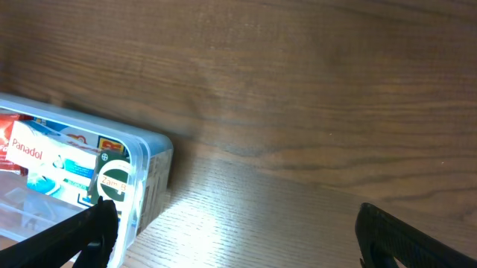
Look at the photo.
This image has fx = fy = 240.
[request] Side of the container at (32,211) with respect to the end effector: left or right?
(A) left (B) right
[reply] (A) left
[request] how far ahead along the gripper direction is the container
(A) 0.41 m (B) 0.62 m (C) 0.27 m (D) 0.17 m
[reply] (D) 0.17 m
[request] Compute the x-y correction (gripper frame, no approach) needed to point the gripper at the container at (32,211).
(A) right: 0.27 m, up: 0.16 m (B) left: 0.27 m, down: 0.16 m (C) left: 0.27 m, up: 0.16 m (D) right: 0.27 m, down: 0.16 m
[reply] (B) left: 0.27 m, down: 0.16 m
